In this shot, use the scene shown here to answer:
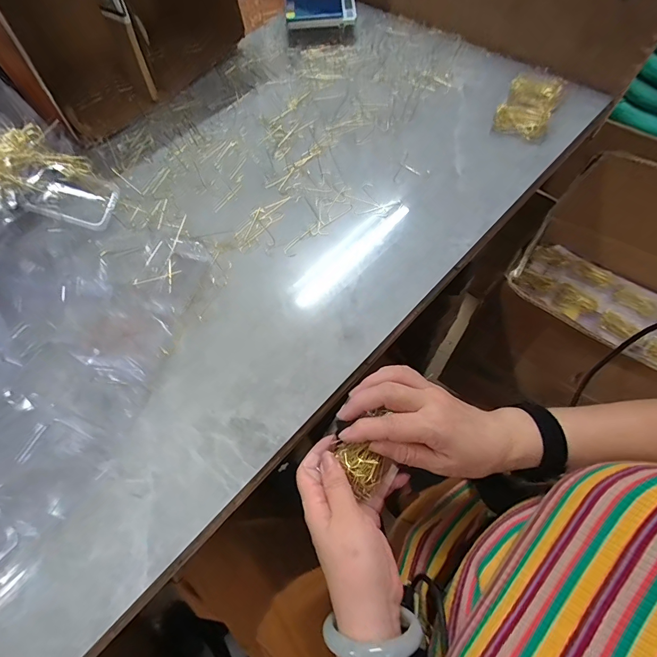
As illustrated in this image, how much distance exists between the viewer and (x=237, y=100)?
1.995ft

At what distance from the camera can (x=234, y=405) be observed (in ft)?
1.19

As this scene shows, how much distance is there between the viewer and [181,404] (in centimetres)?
36.8

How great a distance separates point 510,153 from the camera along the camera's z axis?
1.714ft

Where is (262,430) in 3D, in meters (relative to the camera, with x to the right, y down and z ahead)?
(-0.064, 0.098, 0.351)

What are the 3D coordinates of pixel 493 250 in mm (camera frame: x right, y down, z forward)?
(509, -241, 1124)

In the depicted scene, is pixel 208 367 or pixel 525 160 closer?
pixel 208 367

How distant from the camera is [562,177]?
84.7cm

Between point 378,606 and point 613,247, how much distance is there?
2.648 feet

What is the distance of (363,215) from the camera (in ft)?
1.57

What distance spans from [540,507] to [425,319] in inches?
13.95

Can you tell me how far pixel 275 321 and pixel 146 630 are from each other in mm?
972

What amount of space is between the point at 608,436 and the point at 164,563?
1.294 feet

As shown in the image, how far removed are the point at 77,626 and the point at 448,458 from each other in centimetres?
32.8

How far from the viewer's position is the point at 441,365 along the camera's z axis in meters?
1.24

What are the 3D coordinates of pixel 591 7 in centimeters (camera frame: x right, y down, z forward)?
(37.5, -45.9, 51.8)

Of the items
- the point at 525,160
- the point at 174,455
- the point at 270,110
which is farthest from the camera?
the point at 270,110

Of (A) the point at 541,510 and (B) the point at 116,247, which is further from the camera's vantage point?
(B) the point at 116,247

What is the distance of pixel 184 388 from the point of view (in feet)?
1.23

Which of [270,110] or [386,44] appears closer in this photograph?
[270,110]

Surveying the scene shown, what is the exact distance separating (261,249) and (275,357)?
14.9cm

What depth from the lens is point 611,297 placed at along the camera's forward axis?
719mm

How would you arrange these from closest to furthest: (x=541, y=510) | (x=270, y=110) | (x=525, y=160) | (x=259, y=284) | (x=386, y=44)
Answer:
(x=541, y=510), (x=259, y=284), (x=525, y=160), (x=270, y=110), (x=386, y=44)
